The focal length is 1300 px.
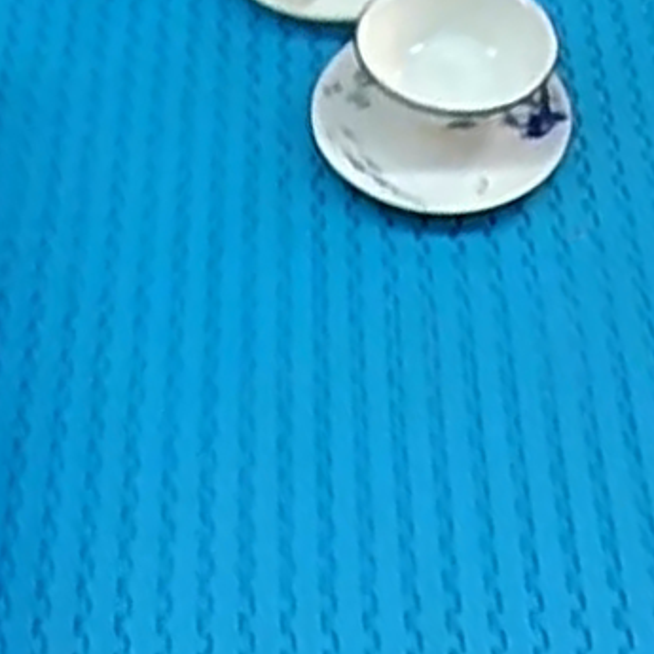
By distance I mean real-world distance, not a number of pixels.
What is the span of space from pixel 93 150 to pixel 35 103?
0.06 m

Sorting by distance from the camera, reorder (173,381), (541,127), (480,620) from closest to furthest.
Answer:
(480,620)
(173,381)
(541,127)

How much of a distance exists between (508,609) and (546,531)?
0.04m

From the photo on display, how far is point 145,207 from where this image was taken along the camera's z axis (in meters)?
0.75

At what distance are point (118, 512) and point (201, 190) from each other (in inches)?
8.13

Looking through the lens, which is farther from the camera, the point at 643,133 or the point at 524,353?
the point at 643,133

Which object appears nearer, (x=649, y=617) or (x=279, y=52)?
(x=649, y=617)

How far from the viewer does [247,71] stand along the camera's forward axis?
807 millimetres

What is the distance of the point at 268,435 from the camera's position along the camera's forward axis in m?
0.67

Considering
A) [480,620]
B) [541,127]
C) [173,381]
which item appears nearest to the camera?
[480,620]

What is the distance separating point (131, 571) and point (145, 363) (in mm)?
118

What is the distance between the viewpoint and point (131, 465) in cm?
66.5

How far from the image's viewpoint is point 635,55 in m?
0.81

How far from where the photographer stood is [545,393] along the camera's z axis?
68.8 centimetres

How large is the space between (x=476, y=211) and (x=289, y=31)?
0.18 meters

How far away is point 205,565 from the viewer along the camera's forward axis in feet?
2.08

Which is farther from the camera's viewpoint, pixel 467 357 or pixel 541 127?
pixel 541 127

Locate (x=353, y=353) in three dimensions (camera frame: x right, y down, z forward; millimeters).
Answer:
(14, 14, 699)

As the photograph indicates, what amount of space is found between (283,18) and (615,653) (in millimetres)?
435

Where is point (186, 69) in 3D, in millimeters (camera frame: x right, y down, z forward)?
(-88, -162, 810)

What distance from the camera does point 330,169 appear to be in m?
0.76

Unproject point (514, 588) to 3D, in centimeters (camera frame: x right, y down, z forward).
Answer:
(8.9, 12.5, 63.1)

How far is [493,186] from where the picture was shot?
2.450ft
